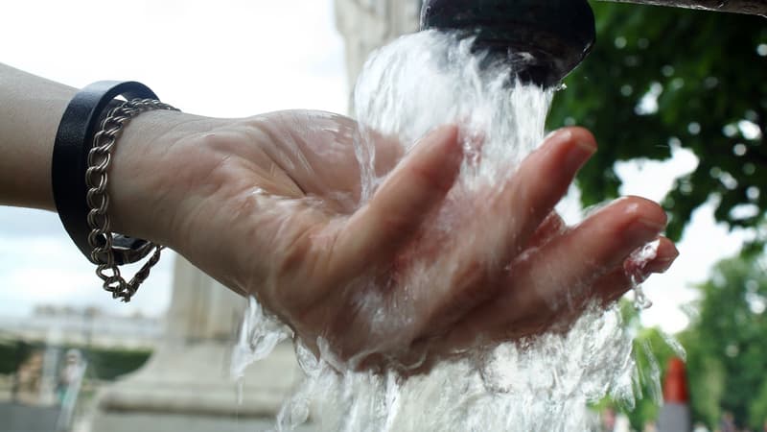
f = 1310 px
- real length of the black leather cuff bracelet located at (78, 163)? No need to be exact.
- about 66 mm
